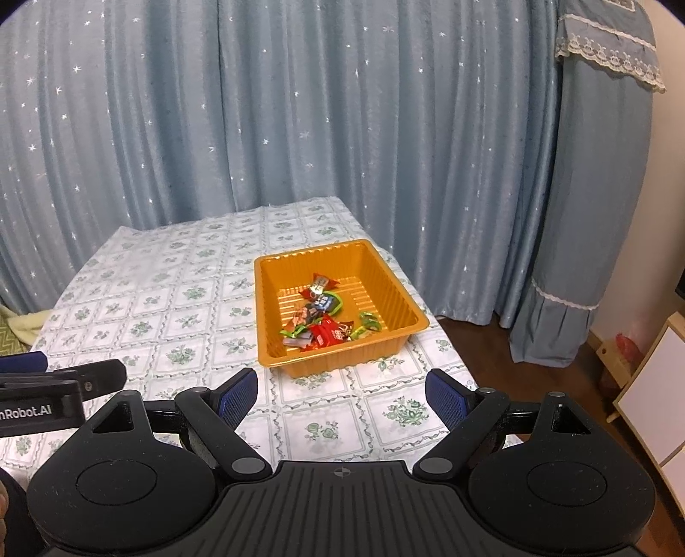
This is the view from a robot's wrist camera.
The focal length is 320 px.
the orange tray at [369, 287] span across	21.4 cm
